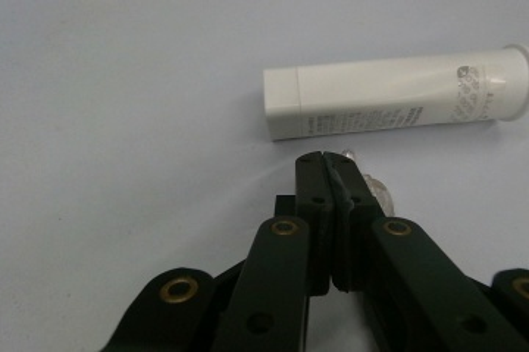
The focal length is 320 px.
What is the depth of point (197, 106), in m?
0.13
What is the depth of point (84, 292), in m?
0.10
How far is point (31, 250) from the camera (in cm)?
10.9
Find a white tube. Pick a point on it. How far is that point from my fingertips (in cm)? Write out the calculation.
Where the fingertips would meet: pixel (327, 197), depth: about 11.4 cm
White tube: pixel (398, 91), depth: about 10.4 cm
Forward = object depth - fingertip depth = 10.4 - 11.4 = -1.0 cm
Right of the fingertips: about 2.3 cm
Down from the fingertips: about -3.5 cm
Straight-line distance = sqrt(forward^2 + right^2 + down^2) = sqrt((-1.0)^2 + 2.3^2 + (-3.5)^2) = 4.3 cm
